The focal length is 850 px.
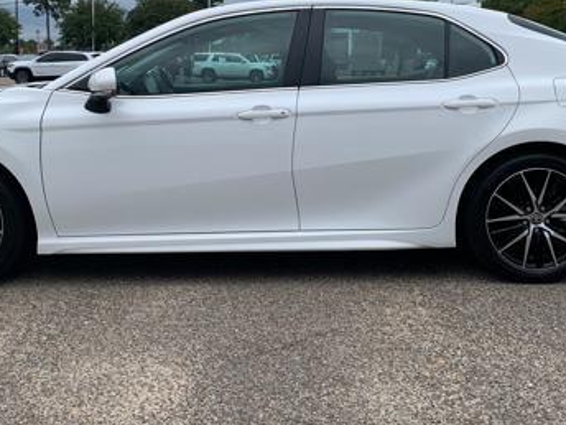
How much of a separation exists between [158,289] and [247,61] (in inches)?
52.8

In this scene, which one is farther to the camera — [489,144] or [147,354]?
[489,144]

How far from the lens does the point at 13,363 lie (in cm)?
364

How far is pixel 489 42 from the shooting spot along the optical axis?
4.69 m

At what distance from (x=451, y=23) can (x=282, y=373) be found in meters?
2.29

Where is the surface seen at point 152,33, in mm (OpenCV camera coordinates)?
(-727, -993, 4638)

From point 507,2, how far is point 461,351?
59154 mm

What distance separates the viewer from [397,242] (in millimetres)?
4649

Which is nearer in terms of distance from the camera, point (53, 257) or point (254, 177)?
point (254, 177)

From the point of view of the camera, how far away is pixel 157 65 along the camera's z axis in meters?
4.60

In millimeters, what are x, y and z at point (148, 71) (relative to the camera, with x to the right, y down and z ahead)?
(-736, -773, 4593)

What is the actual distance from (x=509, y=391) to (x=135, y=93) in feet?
8.13

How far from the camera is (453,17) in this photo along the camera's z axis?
4.71 metres

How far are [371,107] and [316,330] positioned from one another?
1.26m

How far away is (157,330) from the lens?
159 inches

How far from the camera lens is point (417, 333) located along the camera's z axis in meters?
3.96

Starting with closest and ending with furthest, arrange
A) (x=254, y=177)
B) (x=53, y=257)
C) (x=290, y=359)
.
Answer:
(x=290, y=359), (x=254, y=177), (x=53, y=257)

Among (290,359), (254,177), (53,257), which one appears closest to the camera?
(290,359)

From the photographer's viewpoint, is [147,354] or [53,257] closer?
[147,354]

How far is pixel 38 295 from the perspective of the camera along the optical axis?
4566 mm

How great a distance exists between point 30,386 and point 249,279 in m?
1.68

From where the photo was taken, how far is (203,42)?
4.64m

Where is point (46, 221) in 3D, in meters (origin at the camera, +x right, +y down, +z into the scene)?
(-1.27, 0.05, 4.58)
